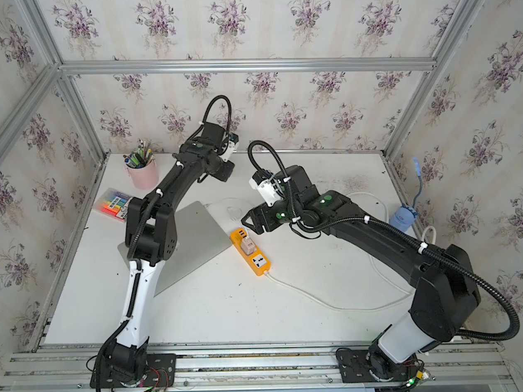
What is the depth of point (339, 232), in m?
0.57
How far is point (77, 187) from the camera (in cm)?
109.8
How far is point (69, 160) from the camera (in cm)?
105.5
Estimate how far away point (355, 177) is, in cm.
115.0
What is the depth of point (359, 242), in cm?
54.6
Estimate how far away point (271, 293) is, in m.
0.87
